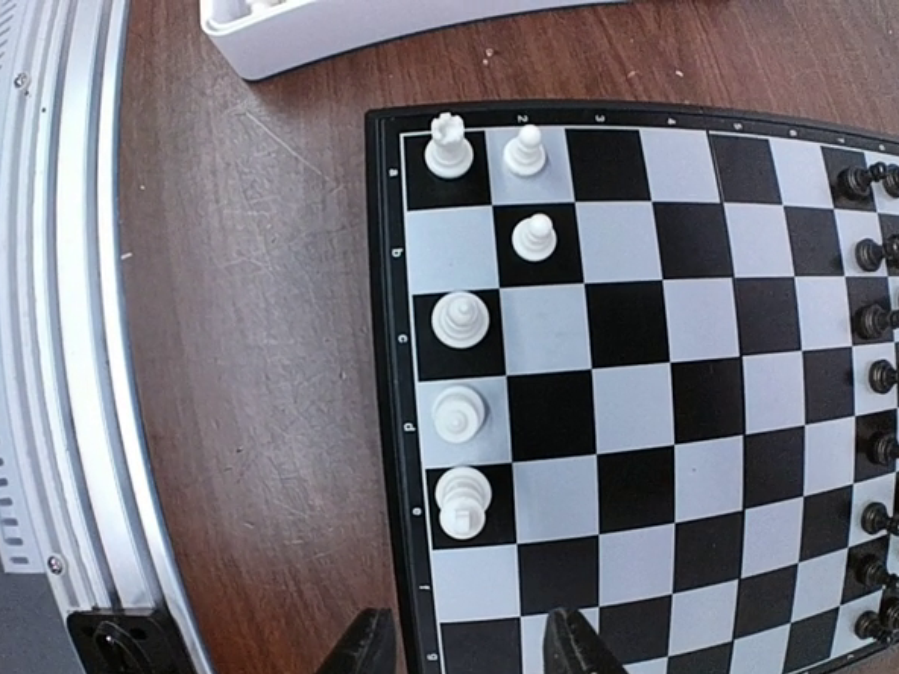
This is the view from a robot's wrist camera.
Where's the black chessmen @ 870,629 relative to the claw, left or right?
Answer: Right
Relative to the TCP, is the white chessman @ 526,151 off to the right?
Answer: Yes
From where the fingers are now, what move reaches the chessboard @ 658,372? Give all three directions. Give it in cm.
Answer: Right by 7.2 cm / up by 0.9 cm / forward by 10.5 cm
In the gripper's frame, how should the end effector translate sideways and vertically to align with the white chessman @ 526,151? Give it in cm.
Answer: Right by 2.1 cm / up by 8.6 cm
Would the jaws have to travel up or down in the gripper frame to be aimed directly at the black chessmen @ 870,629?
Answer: Down
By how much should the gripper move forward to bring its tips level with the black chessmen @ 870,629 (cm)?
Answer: 4.7 cm
